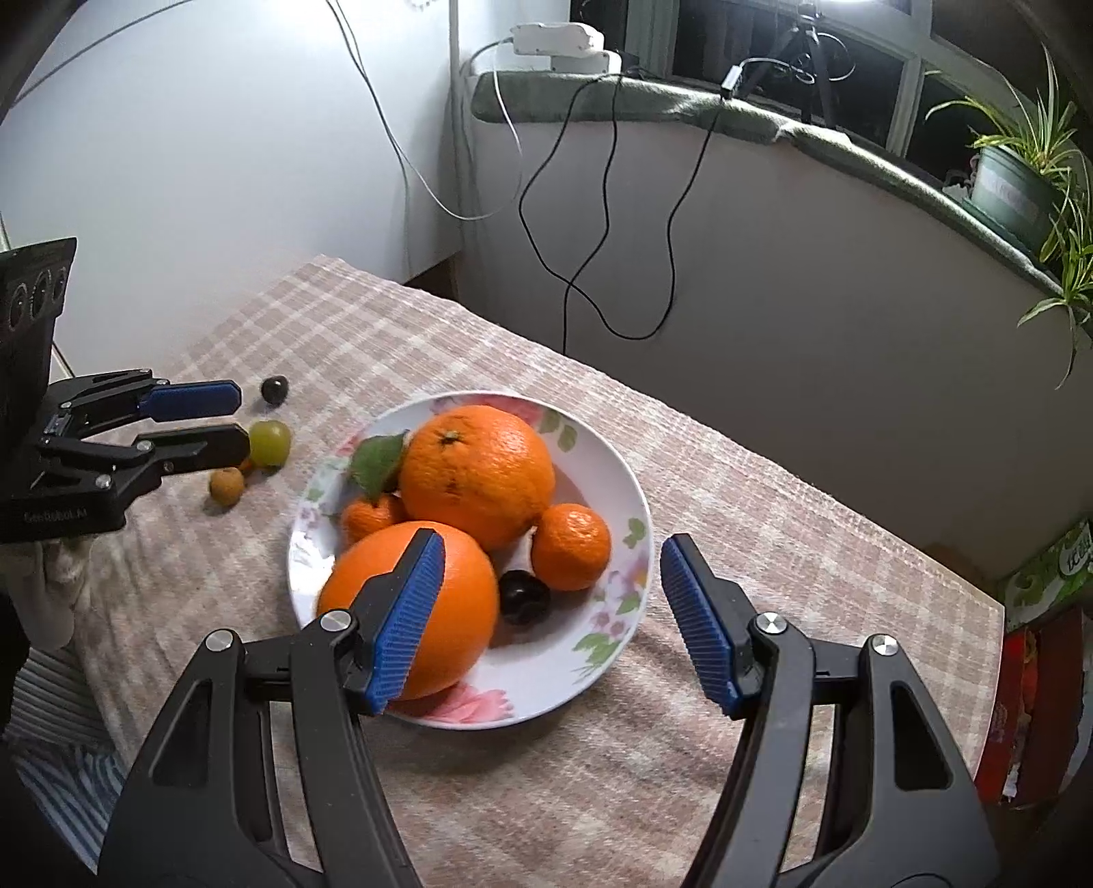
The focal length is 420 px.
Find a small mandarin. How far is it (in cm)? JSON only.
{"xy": [571, 547], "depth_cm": 16.9}
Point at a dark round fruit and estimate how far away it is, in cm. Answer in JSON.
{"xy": [523, 596], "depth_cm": 17.7}
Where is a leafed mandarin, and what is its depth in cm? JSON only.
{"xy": [369, 516], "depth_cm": 17.9}
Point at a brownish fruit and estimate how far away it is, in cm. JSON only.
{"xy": [227, 487], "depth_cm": 21.4}
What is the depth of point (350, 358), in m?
0.311
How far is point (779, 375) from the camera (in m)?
0.496
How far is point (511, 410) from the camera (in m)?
0.240
